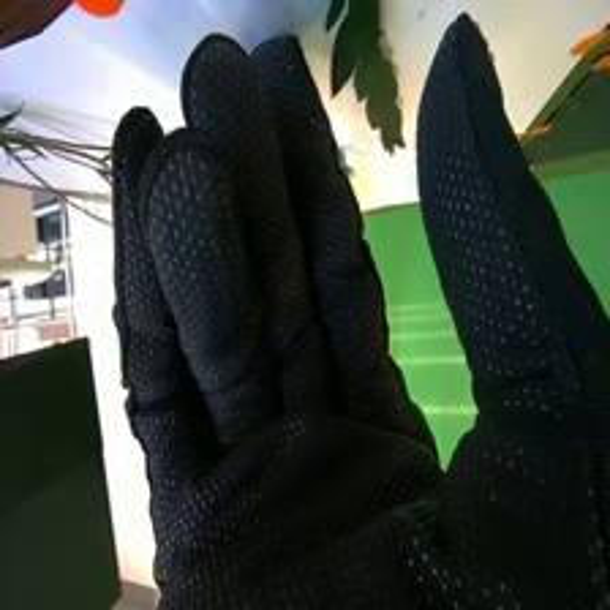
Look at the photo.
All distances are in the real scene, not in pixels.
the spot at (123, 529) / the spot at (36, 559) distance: 2531 millimeters
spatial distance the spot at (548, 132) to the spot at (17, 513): 826 millimeters
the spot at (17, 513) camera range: 551 millimeters
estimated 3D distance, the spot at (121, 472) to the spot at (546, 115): 3176 millimeters
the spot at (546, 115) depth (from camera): 205 millimeters
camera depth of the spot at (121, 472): 2667 millimeters
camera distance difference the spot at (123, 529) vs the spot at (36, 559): 2109 millimeters
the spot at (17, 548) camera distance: 548 millimeters
